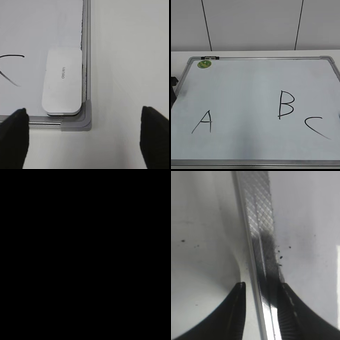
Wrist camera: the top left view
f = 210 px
- the eraser at x=62, y=81 side relative to gripper (left/right): left
- the eraser at x=62, y=81 approach depth from the jaw tips (cm): 21.9
